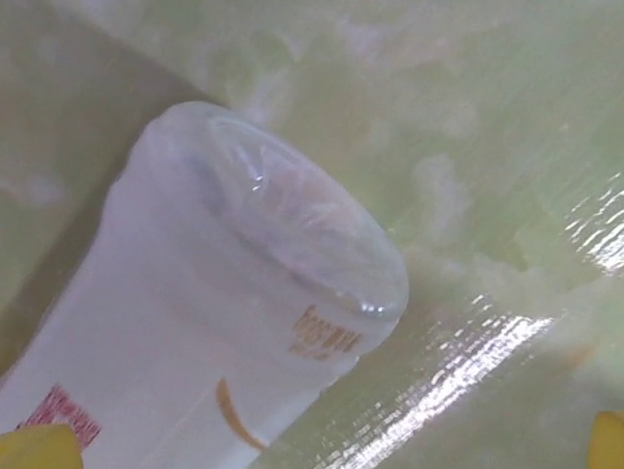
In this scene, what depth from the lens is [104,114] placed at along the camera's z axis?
0.521 ft

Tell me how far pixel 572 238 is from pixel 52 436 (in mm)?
130

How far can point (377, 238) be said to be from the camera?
0.481 ft

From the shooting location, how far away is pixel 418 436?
163 mm

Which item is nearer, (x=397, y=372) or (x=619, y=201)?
(x=619, y=201)

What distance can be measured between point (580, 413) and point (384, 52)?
11.9cm

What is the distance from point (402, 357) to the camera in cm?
15.8

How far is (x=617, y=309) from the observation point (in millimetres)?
142

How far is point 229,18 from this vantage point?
0.145 m

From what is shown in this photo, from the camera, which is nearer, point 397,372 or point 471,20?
point 471,20

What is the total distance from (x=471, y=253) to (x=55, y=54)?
13.6 cm

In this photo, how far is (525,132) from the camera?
136mm

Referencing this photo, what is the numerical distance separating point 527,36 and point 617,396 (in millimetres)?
104

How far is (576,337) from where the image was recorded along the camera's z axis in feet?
0.479

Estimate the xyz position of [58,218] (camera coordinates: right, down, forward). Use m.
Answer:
(-0.083, -0.005, 0.171)

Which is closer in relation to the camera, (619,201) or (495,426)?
(619,201)

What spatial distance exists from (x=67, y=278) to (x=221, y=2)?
0.102m

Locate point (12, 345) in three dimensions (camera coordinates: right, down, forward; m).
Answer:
(-0.107, 0.040, 0.186)

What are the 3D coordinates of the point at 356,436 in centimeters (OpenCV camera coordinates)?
(1.4, 6.5, 16.8)

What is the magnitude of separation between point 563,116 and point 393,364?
85mm

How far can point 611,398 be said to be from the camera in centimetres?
14.8
